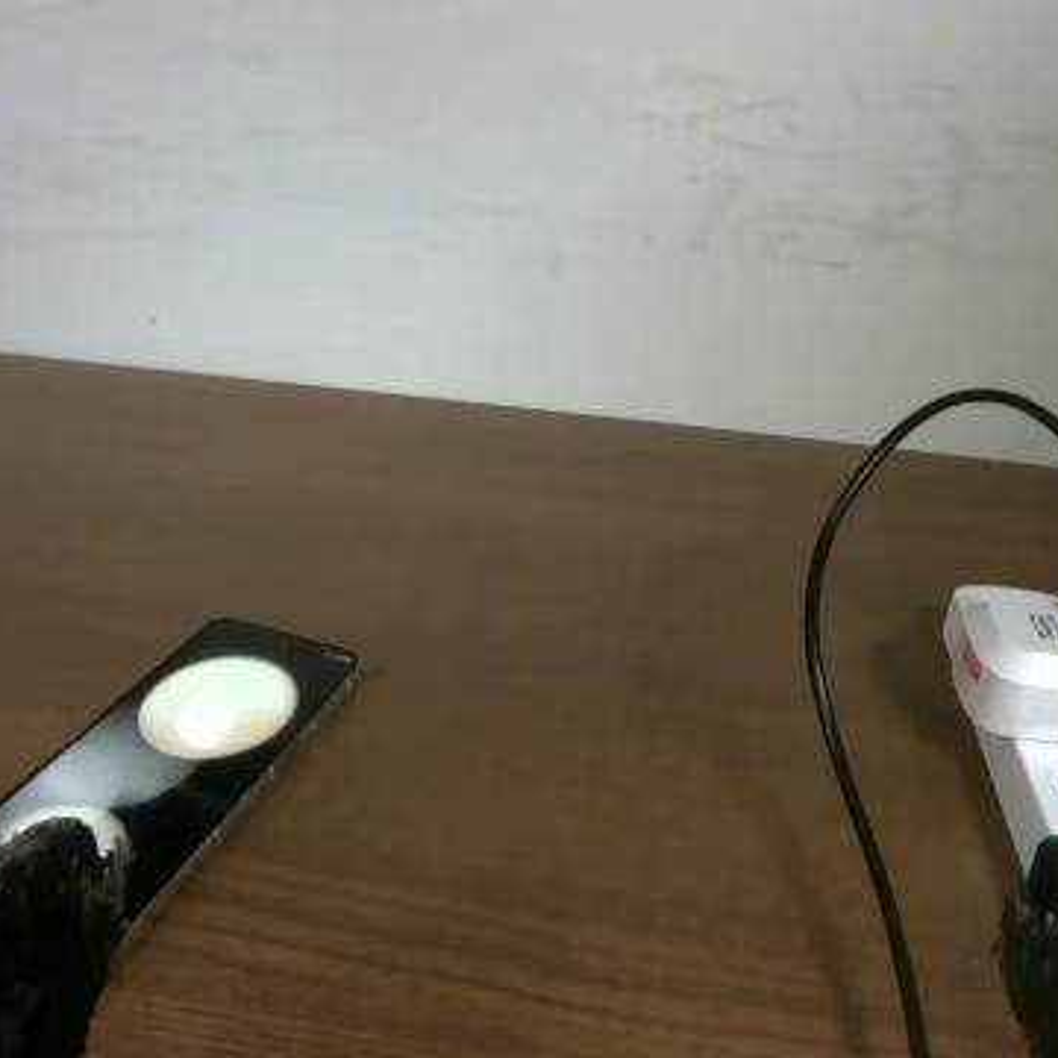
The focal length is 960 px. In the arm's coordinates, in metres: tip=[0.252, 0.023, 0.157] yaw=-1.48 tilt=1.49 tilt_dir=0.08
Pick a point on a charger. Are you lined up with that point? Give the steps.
Charger: pixel (1050, 653)
Where the gripper would land, going straight down: below the picture
Gap right in the picture ≈ 0.172 m
Gap up in the picture ≈ 0.201 m
Picture right, in the arm's axes = (cos(yaw), sin(yaw)) = (cos(-1.48), sin(-1.48)) = (0.091, -0.996)
Picture up, in the arm's axes = (-sin(yaw), cos(yaw)) = (0.996, 0.091)
Move = gap right × picture right + gap up × picture up = 0.172 × (0.091, -0.996) + 0.201 × (0.996, 0.091) = (0.216, -0.153) m
Target = tip + move = (0.252, 0.023) + (0.216, -0.153) = (0.468, -0.130) m
Distance to move = √(0.216² + (-0.153)²) = 0.265 m
Lined up (within 0.02 m)? 0.265 ≥ 0.02, so no
